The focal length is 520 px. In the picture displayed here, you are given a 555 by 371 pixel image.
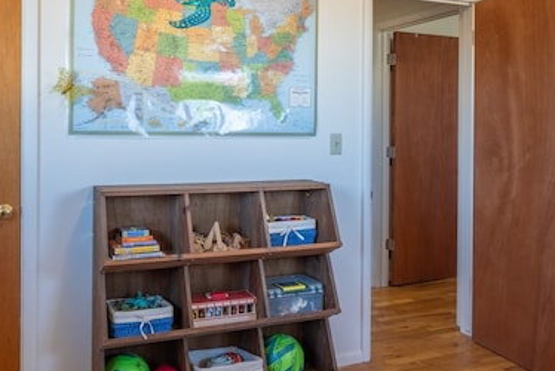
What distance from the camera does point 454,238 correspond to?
15.1 ft

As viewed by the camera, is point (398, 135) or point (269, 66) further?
point (398, 135)

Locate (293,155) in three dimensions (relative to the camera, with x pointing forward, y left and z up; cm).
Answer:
(263, -7, 16)

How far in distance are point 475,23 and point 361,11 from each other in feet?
2.52

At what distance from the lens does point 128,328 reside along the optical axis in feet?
6.81

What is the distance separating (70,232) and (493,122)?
230 centimetres

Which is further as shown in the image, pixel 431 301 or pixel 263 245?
pixel 431 301

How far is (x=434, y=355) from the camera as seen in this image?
10.1 feet

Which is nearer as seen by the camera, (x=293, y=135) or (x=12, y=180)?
(x=12, y=180)

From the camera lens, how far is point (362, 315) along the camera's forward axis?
9.66 ft

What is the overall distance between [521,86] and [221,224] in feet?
5.65

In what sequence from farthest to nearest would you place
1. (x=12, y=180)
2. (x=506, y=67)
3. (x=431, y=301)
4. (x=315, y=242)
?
(x=431, y=301)
(x=506, y=67)
(x=315, y=242)
(x=12, y=180)

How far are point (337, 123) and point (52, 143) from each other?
1.41 m

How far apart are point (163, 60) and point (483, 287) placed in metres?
2.22

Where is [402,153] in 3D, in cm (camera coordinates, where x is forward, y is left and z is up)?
(423, -97, 26)

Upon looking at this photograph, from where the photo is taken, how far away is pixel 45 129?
2080 millimetres

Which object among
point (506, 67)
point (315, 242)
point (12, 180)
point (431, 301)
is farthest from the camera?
point (431, 301)

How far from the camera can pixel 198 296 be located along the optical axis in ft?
7.77

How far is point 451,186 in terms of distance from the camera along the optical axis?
449 cm

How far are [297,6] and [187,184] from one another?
1.05 meters

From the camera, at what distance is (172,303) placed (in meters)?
2.30

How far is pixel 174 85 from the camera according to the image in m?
2.31

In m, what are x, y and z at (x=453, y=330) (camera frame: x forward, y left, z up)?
(3.48, -1.08, -0.89)
